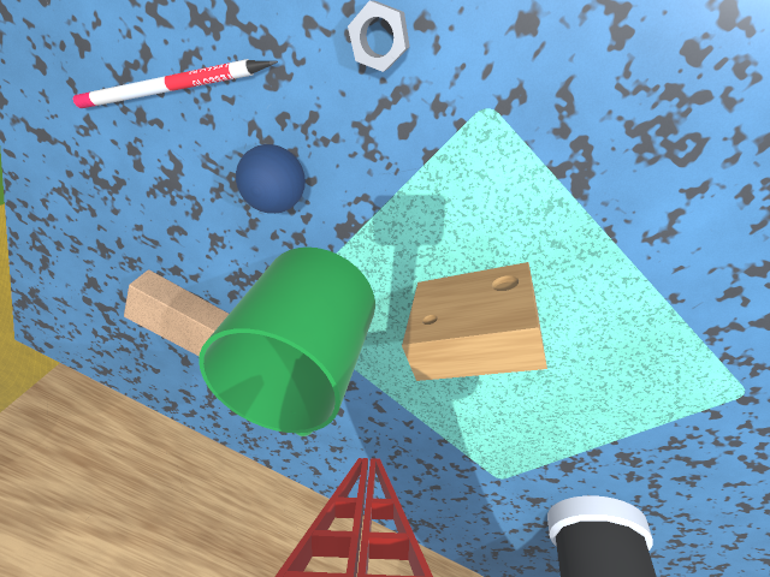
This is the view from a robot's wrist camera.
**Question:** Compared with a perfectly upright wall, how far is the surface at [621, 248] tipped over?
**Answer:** 85 deg

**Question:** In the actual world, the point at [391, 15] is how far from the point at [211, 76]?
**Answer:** 11 cm

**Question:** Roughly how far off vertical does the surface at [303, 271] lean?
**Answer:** 0 deg

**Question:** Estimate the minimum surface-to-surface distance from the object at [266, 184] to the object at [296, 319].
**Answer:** 4 cm

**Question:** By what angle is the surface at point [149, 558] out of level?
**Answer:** 90 deg

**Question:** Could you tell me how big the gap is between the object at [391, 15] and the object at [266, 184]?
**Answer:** 6 cm

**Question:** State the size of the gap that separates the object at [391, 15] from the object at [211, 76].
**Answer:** 5 cm

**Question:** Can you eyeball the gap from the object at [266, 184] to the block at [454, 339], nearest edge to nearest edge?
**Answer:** 10 cm

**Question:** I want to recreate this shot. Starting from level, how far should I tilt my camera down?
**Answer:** 53 deg

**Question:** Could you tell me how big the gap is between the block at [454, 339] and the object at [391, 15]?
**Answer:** 13 cm

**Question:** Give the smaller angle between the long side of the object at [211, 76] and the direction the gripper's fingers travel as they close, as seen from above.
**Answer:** 10 deg

